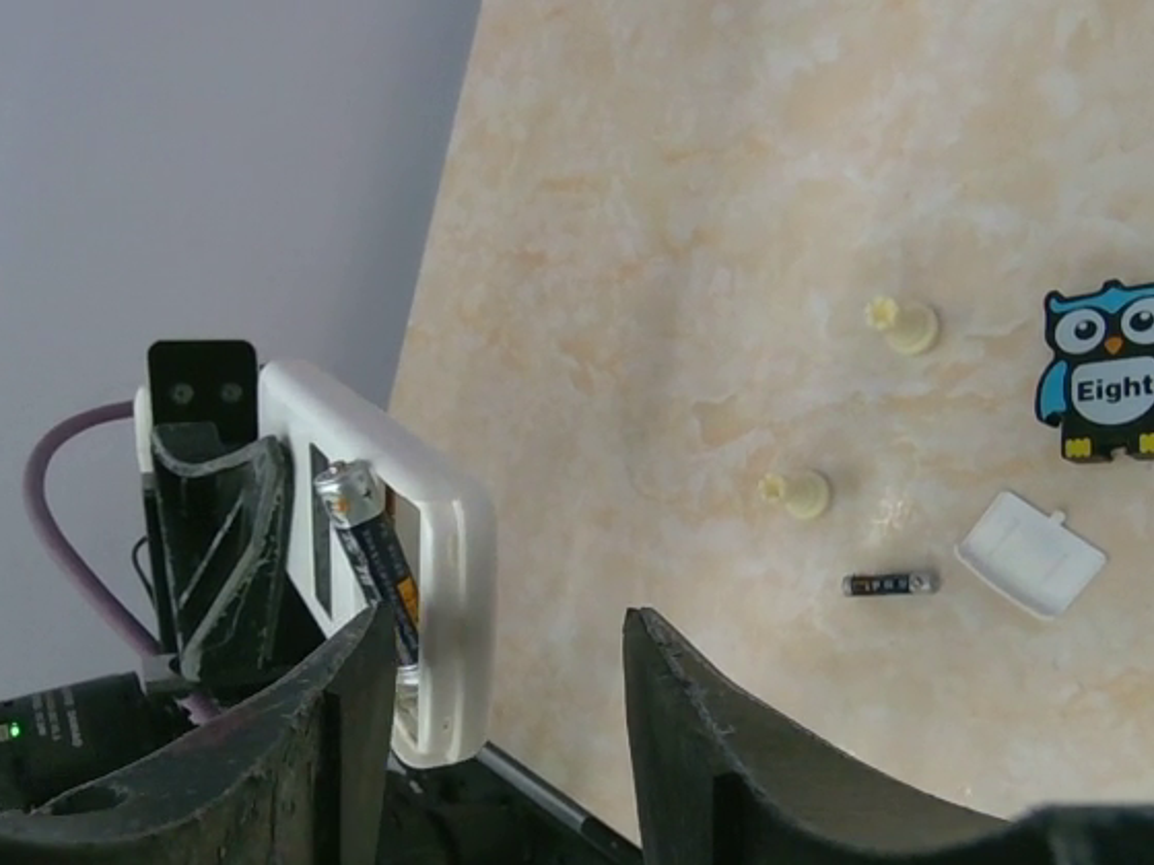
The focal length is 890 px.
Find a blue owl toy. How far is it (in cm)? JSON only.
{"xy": [1124, 382], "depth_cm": 33.6}
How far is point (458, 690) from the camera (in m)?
0.151
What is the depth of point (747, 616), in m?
0.468
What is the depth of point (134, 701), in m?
0.325
